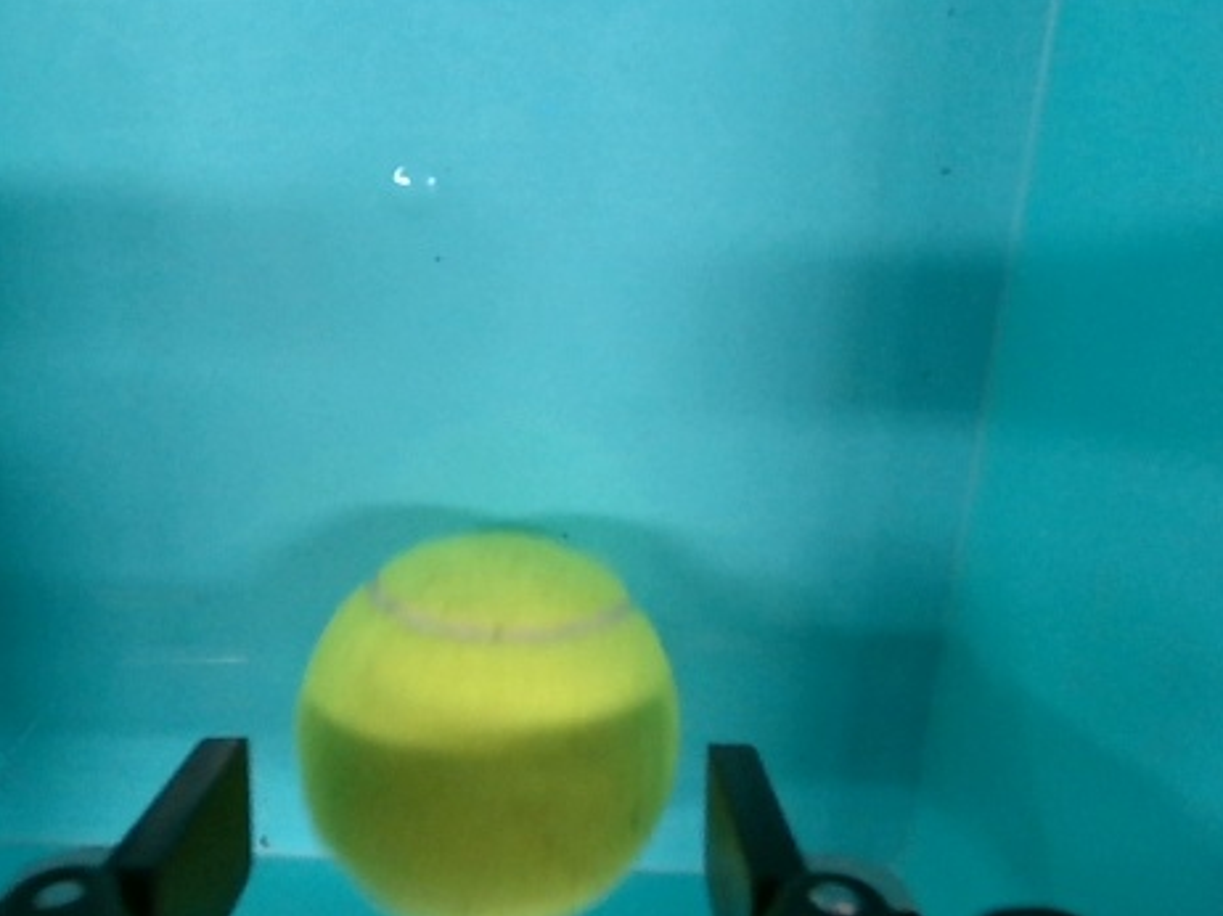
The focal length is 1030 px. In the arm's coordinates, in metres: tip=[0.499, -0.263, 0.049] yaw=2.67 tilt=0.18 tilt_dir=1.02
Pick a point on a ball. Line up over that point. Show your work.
Ball: at (485, 737)
Going straight down, the gripper lands at: (488, 749)
Gap right in the picture ≈ 0.000 m
Gap up in the picture ≈ 0.001 m
Picture right, in the arm's axes = (cos(yaw), sin(yaw)) = (cos(2.67), sin(2.67)) = (-0.891, 0.454)
Picture up, in the arm's axes = (-sin(yaw), cos(yaw)) = (-0.454, -0.891)
Move = gap right × picture right + gap up × picture up = 0.000 × (-0.891, 0.454) + 0.001 × (-0.454, -0.891) = (0.000, -0.001) m
Target = tip + move = (0.499, -0.263) + (0.000, -0.001) = (0.499, -0.264) m
Length of the move = √(0.000² + (-0.001)²) = 0.001 m
Already lined up (within 0.02 m)? 0.001 < 0.02, so yes
